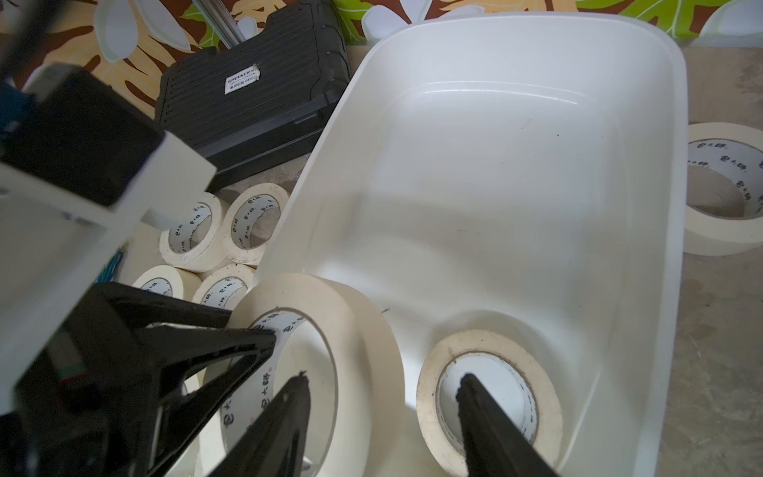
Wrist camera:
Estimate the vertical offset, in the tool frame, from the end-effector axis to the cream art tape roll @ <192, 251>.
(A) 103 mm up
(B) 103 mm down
(B) 103 mm down
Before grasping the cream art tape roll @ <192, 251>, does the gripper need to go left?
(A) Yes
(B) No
(A) Yes
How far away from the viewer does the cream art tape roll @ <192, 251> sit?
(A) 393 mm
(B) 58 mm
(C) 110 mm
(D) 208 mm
(A) 393 mm
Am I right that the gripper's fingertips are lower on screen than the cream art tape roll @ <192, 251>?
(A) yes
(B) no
(A) yes
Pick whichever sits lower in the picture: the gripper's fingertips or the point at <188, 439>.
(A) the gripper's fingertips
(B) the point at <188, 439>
(B) the point at <188, 439>
